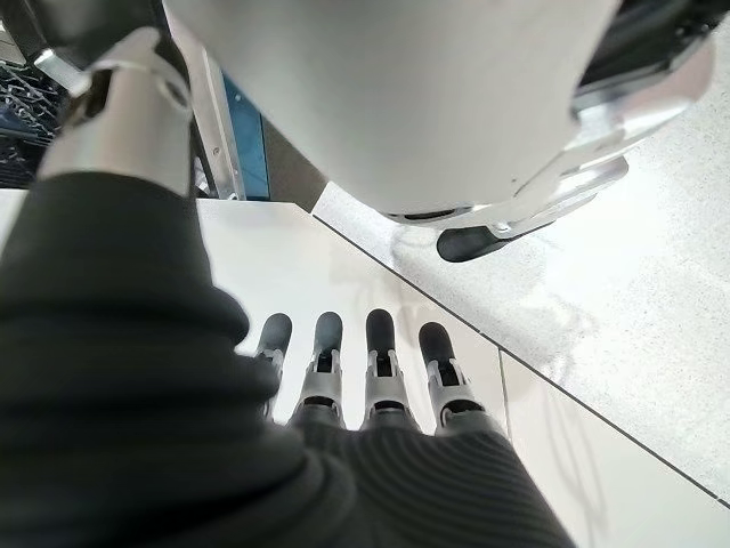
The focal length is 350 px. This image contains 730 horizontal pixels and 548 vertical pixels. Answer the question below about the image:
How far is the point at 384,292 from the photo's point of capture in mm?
428

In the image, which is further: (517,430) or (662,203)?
(662,203)

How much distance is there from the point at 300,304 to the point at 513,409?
238mm

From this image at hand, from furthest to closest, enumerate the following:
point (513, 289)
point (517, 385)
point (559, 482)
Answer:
point (513, 289)
point (517, 385)
point (559, 482)

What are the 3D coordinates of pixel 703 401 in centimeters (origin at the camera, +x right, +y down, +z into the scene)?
(51.2, 21.0, 51.9)

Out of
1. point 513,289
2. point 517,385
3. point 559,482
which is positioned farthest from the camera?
point 513,289

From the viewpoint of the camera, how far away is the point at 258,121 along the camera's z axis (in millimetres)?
393

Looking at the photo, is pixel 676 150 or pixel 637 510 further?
pixel 676 150

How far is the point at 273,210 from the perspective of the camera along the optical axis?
47.9cm

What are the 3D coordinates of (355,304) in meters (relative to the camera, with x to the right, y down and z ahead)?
(0.013, 0.052, 0.362)

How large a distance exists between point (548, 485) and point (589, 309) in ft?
1.16

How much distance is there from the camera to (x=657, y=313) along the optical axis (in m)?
0.52

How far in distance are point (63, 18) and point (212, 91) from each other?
27.4cm

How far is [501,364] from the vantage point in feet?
1.46

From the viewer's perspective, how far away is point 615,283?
533 mm

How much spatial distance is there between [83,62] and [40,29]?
0.06 meters

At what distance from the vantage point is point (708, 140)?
48.5 cm

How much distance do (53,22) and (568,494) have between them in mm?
740

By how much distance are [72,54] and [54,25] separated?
3.4 centimetres

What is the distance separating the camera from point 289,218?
0.49 m

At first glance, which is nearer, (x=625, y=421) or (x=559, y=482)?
(x=559, y=482)

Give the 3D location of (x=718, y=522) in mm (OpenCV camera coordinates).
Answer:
(402, 287, 384)

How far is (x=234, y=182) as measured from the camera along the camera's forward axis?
0.43 m
